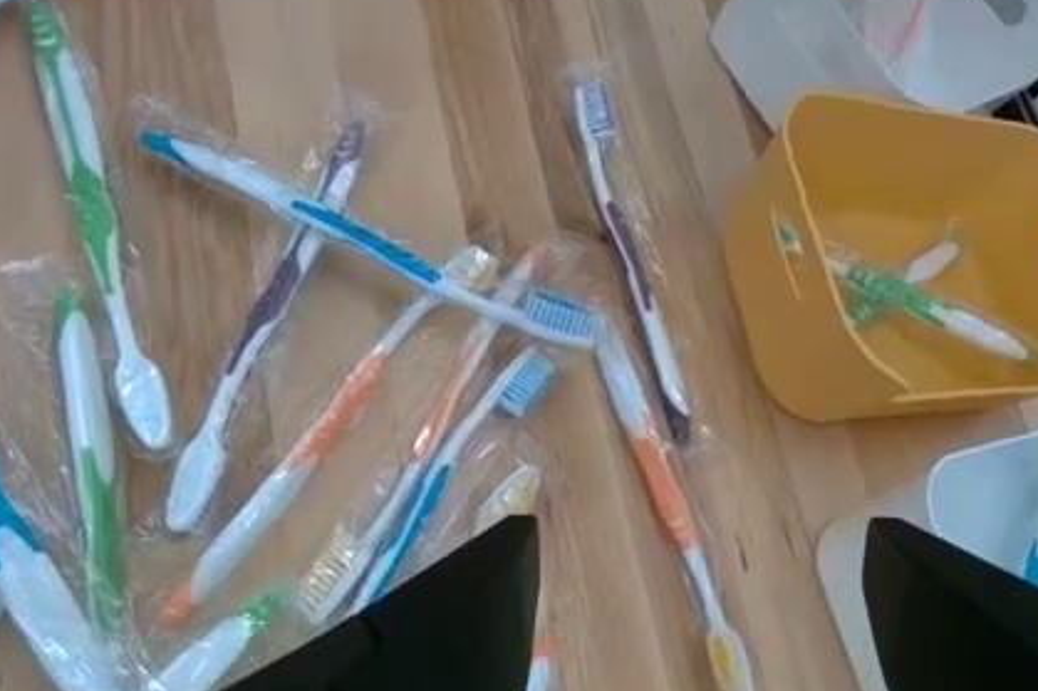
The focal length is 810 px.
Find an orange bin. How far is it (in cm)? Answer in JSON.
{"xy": [883, 172], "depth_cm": 42.3}
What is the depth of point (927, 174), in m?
0.436
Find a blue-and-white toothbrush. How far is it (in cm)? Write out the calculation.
Position in the image: (239, 174)
Endpoints: (150, 132), (579, 348)
Size in pixels = sqrt((579 - 150)^2 + (348 - 132)^2) = 480 px
Actual size ≈ 17.7 cm
Distance from the camera = focal length * actual size / size in pixels = 810 * 17.7 / 480 = 29.9 cm
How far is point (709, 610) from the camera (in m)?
0.327
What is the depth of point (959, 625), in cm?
8.1
